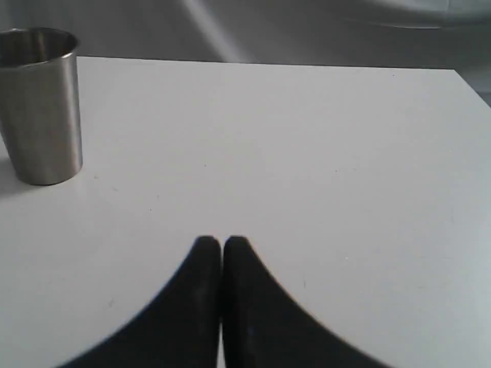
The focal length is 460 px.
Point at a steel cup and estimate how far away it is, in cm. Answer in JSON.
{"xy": [30, 104], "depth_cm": 38.0}
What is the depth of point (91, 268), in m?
0.353
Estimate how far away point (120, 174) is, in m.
0.456
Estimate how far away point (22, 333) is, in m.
0.304
